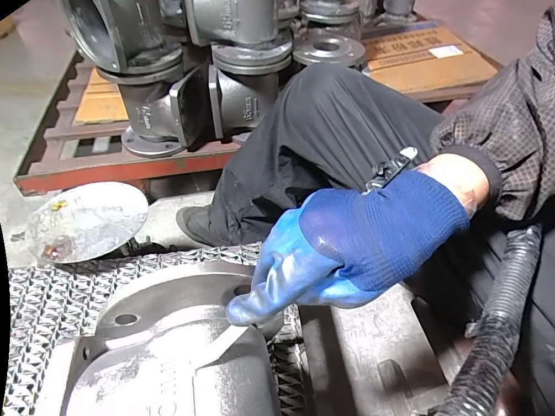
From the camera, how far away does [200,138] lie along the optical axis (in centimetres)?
88.2

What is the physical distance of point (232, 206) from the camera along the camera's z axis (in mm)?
646

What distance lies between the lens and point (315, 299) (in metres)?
0.25

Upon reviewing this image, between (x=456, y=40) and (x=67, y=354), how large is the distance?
144.9 cm

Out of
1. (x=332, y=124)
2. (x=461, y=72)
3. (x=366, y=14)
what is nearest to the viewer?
(x=332, y=124)

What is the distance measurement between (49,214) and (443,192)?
1.758 ft

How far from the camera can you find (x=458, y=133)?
0.27 m

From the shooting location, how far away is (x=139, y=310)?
28.8cm

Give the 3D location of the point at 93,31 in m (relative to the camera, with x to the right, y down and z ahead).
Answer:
(-0.368, -0.352, 0.680)

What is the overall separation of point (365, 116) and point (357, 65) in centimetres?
51.3

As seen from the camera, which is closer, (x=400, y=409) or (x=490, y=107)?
(x=490, y=107)

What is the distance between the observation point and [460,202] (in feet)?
0.79

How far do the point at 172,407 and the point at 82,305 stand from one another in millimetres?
294

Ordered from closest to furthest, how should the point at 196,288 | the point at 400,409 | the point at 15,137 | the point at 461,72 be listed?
the point at 196,288
the point at 400,409
the point at 15,137
the point at 461,72

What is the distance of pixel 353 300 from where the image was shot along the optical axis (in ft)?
0.78

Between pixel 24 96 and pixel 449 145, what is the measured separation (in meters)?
1.44

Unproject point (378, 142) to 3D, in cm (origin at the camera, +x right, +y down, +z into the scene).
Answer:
(10.9, -7.2, 37.1)

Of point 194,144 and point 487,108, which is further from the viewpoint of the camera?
point 194,144

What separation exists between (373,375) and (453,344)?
243mm

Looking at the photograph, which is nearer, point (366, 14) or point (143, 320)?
point (143, 320)

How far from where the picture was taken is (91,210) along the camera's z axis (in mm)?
524

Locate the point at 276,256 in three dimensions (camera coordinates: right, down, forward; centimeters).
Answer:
(0.0, 3.4, 24.3)

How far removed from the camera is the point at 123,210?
52.6 cm
